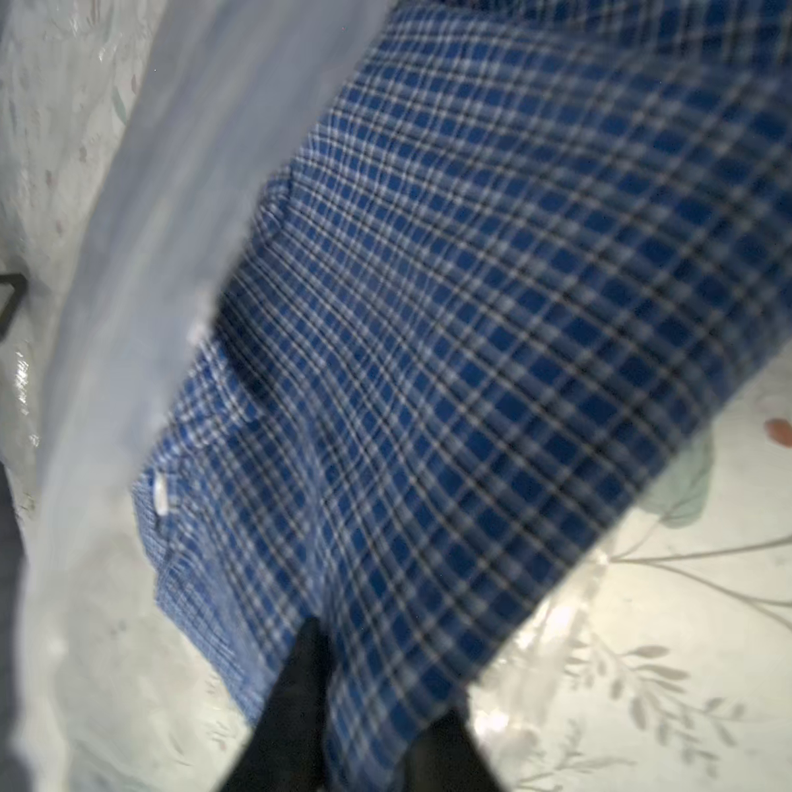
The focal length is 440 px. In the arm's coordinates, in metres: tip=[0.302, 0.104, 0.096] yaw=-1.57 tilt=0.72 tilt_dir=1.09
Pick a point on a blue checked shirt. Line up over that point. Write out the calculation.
Blue checked shirt: at (492, 160)
Going straight down, the gripper lands at: (519, 508)
Offset right in the image ≈ 0.010 m (measured parallel to the ground, though from here the point appears left of the landing spot)
Offset up in the image ≈ 0.096 m
Image right, in the arm's axes = (cos(yaw), sin(yaw)) = (cos(-1.57), sin(-1.57)) = (0.001, -1.000)
Image up, in the arm's axes = (-sin(yaw), cos(yaw)) = (1.000, 0.001)
Move = offset right × image right + offset up × image up = 0.010 × (0.001, -1.000) + 0.096 × (1.000, 0.001) = (0.096, -0.010) m
New position = tip + move = (0.302, 0.104) + (0.096, -0.010) = (0.398, 0.094) m
Length of the move = √(0.096² + (-0.010)²) = 0.097 m
Lined up to begin with (within 0.02 m)? 0.097 ≥ 0.02, so no
